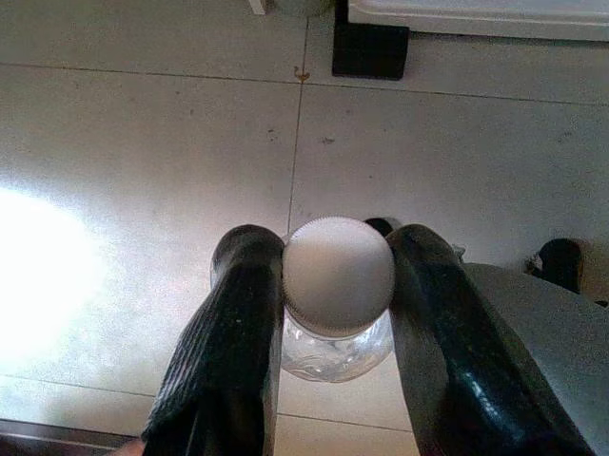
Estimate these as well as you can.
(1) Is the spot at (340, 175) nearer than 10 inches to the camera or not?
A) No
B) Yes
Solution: A) No
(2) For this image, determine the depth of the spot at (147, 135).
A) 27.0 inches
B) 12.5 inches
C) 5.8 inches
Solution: A) 27.0 inches
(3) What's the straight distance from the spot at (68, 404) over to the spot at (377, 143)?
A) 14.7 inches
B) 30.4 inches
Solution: B) 30.4 inches
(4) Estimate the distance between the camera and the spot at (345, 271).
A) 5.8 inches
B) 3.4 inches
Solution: B) 3.4 inches
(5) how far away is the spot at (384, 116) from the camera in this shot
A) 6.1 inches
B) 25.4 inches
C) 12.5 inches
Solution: B) 25.4 inches
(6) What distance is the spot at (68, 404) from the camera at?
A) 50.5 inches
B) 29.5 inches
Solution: B) 29.5 inches
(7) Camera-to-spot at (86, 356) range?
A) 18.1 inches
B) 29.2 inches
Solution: B) 29.2 inches
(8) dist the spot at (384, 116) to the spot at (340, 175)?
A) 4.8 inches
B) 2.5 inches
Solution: A) 4.8 inches
